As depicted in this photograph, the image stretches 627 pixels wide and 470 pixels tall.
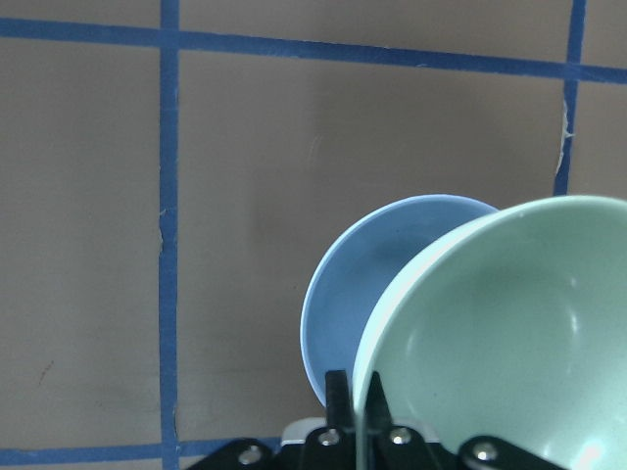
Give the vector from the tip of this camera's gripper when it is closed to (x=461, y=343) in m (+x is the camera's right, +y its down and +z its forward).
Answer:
(0.044, -0.017, 0.015)

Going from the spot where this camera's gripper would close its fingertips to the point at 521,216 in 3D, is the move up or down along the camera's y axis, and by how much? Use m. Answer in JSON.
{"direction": "up", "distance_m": 0.064}

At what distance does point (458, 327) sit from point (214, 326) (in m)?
0.15

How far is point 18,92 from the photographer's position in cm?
24.1

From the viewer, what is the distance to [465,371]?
0.579 feet

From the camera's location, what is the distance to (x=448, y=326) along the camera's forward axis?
0.567 feet

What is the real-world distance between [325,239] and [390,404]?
4.83 inches

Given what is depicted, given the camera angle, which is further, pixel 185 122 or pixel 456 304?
pixel 185 122

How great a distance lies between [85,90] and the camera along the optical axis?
0.24 meters

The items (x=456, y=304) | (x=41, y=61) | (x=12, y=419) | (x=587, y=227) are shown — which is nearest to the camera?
(x=587, y=227)

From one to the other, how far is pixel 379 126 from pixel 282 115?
58mm

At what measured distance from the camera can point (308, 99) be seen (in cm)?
26.2

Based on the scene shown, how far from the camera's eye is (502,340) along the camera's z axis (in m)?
0.18

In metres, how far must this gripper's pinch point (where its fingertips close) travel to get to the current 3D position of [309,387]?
0.13

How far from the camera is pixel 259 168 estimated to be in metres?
0.26

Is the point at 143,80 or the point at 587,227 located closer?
the point at 587,227

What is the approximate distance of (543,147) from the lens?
0.28 meters

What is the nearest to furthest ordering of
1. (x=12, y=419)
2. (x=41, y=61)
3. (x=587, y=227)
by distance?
(x=587, y=227), (x=41, y=61), (x=12, y=419)

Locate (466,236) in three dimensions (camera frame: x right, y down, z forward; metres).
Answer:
(0.047, 0.000, 0.142)

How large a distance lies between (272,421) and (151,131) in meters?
0.19

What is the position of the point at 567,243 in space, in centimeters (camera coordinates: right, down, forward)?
(8.7, 0.2, 15.7)

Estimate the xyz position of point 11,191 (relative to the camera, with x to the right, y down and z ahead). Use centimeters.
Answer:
(-16.7, -2.5, 24.8)

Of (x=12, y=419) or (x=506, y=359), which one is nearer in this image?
(x=506, y=359)

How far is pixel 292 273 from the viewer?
0.901 feet

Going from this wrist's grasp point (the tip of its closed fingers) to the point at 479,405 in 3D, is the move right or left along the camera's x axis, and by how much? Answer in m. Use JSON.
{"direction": "right", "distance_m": 0.052}

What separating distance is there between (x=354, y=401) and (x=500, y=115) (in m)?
0.21
